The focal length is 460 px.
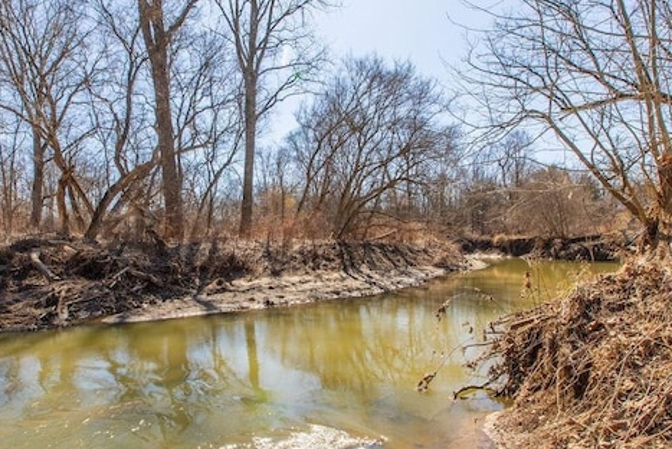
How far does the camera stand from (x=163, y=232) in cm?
1446

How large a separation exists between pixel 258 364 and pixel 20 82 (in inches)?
447

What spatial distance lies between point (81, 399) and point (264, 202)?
27.7 meters

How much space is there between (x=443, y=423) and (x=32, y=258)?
1030 cm

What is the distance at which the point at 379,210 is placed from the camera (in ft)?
69.5

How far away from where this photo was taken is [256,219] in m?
20.5

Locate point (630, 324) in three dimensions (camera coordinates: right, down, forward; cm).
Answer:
(236, 82, 391)

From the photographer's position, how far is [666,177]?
208 inches

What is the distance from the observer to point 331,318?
34.1ft

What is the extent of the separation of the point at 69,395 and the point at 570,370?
5386 millimetres

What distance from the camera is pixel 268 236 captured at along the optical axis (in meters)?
16.7

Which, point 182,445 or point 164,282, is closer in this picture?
point 182,445

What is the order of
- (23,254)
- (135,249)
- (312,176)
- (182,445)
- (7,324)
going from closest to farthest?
(182,445), (7,324), (23,254), (135,249), (312,176)

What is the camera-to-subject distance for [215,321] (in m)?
9.65

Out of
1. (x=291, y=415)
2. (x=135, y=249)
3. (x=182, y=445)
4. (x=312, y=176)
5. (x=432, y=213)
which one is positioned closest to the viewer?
(x=182, y=445)

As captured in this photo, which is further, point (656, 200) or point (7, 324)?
point (7, 324)

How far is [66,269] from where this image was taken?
10.8 meters

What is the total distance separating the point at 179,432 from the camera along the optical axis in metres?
4.26

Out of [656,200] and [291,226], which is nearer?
[656,200]

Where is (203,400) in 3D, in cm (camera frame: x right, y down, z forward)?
(-157, 209, 515)

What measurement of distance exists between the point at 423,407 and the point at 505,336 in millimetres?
1234

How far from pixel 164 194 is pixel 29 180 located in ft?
77.6

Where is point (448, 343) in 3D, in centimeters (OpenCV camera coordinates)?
(191, 206, 800)
